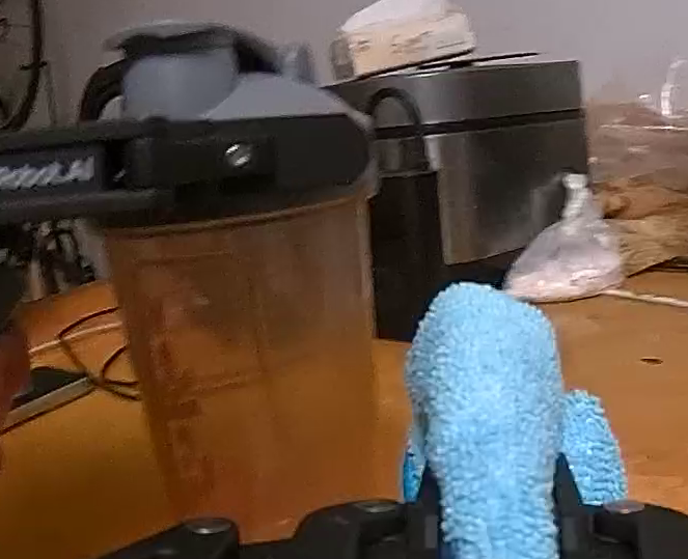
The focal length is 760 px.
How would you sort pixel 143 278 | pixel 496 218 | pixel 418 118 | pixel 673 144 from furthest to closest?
1. pixel 673 144
2. pixel 496 218
3. pixel 418 118
4. pixel 143 278

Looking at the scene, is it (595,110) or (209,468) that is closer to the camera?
(209,468)

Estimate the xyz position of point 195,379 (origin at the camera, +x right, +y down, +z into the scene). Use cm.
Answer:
(-4.4, 2.9, 22.3)

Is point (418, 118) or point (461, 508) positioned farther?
point (418, 118)

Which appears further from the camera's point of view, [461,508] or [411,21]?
[411,21]

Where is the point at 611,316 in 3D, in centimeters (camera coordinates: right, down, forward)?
(20.6, 2.9, 57.4)

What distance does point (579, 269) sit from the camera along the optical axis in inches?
25.22

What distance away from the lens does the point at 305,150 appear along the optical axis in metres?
0.194

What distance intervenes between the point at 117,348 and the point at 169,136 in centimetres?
53.0

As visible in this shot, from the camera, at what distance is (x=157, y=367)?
0.742 ft

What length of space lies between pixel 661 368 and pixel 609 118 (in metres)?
0.439

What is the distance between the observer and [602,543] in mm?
95

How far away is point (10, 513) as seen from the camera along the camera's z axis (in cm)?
37.4

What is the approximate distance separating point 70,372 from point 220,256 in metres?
0.413

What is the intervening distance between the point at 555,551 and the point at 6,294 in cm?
17.0

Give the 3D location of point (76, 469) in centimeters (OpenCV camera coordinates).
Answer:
(-15.9, 10.8, 42.2)

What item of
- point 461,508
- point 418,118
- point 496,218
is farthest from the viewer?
point 496,218

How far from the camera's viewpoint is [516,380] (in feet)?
0.406

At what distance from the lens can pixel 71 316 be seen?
30.60 inches

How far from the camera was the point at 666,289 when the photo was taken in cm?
61.9

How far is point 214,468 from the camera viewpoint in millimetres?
232

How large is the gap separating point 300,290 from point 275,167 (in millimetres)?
43

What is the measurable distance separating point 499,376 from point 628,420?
0.307 metres
